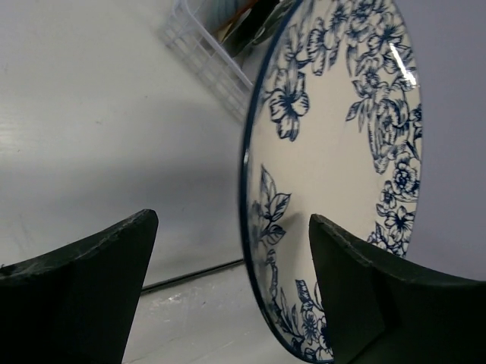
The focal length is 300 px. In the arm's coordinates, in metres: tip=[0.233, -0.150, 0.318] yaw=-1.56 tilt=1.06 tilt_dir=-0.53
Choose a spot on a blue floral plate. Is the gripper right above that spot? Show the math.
Blue floral plate: pixel (332, 139)
Spot straight below the gripper: (230, 218)
Gap right in the picture ≈ 0.054 m
Gap up in the picture ≈ 0.040 m
Picture right, in the arm's axes = (cos(yaw), sin(yaw)) = (cos(-1.56), sin(-1.56)) = (0.011, -1.000)
Picture up, in the arm's axes = (-sin(yaw), cos(yaw)) = (1.000, 0.011)
Move = gap right × picture right + gap up × picture up = 0.054 × (0.011, -1.000) + 0.040 × (1.000, 0.011) = (0.041, -0.054) m
Target = tip + move = (0.233, -0.150) + (0.041, -0.054) = (0.274, -0.204) m
Length of the move = √(0.041² + (-0.054)²) = 0.068 m
Lined up (within 0.02 m)? 0.068 ≥ 0.02, so no
